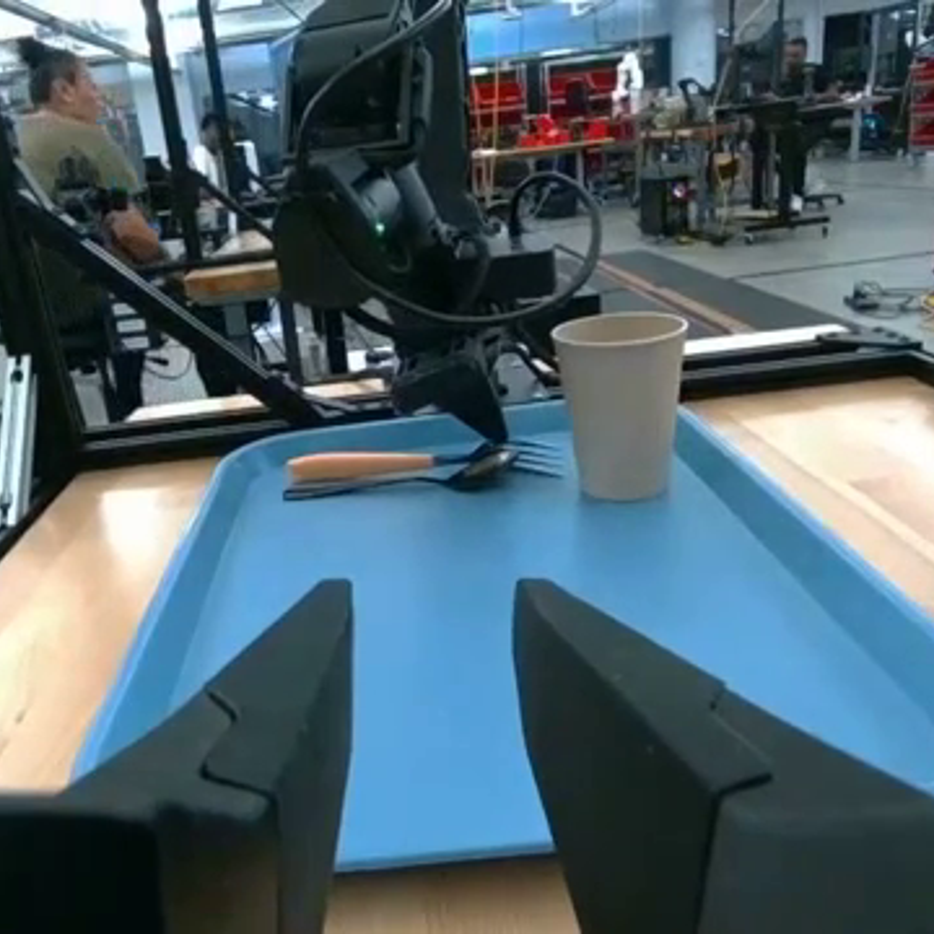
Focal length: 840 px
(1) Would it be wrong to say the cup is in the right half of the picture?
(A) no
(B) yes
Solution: (A)
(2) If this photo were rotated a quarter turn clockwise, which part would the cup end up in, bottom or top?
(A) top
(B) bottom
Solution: (B)
